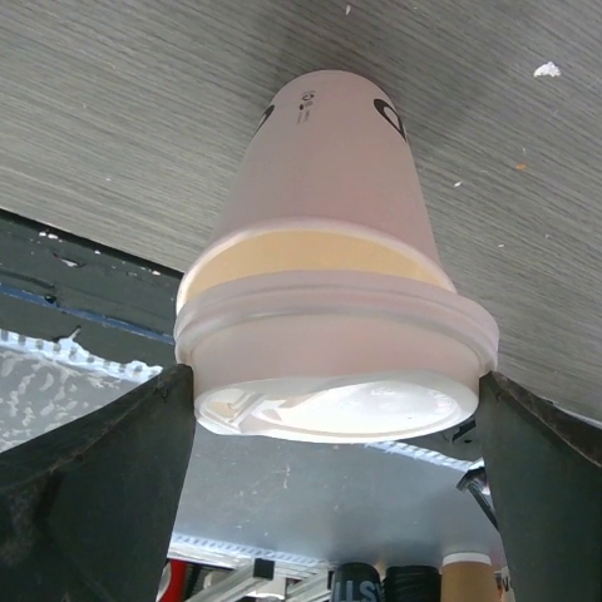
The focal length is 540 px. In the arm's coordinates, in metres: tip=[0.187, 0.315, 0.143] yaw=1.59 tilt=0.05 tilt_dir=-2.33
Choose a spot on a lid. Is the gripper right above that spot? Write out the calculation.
Lid: pixel (361, 404)
Spot straight below the gripper: (334, 373)
Gap right in the picture ≈ 0.007 m
Gap up in the picture ≈ 0.005 m (measured parallel to the ground, though from here the point appears below the landing spot)
Picture right, in the arm's axes = (cos(yaw), sin(yaw)) = (cos(1.59), sin(1.59)) = (-0.019, 1.000)
Picture up, in the arm's axes = (-sin(yaw), cos(yaw)) = (-1.000, -0.019)
Move = gap right × picture right + gap up × picture up = 0.007 × (-0.019, 1.000) + 0.005 × (-1.000, -0.019) = (-0.005, 0.007) m
Goal = tip + move = (0.187, 0.315) + (-0.005, 0.007) = (0.182, 0.322) m
Length of the move = √((-0.005)² + 0.007²) = 0.009 m
Lined up (within 0.02 m)? 0.009 < 0.02, so yes
